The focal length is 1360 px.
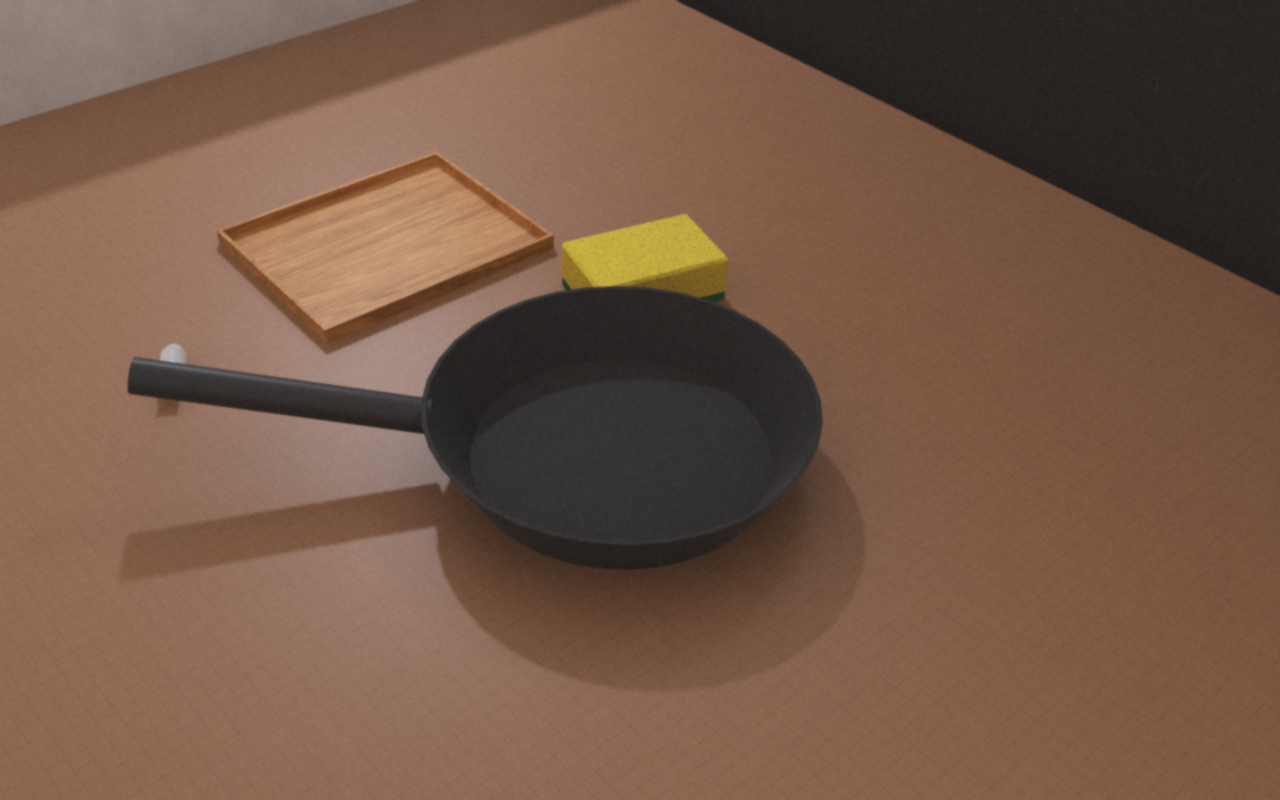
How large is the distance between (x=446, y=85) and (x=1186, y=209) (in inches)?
24.99

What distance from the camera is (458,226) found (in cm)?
103.6

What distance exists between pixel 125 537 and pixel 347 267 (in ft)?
0.936

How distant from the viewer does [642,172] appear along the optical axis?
1.113 meters

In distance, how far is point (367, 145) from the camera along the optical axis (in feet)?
3.716

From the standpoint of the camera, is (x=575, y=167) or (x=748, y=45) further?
(x=748, y=45)

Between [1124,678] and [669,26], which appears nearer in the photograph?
[1124,678]

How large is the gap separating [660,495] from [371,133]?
498 millimetres

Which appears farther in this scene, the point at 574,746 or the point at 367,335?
the point at 367,335

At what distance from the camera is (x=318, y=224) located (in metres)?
1.032

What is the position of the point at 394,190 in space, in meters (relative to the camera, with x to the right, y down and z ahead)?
(-0.193, -0.165, 1.073)

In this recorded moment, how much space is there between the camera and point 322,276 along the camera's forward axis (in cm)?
98.0

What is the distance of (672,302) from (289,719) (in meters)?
0.372

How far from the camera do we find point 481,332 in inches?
34.33

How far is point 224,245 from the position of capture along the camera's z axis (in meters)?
1.007

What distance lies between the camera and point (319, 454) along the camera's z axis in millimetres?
839

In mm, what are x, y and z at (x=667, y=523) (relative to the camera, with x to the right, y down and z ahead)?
(16, 72, 796)

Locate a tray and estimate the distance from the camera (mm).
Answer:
(383, 244), 1014 mm
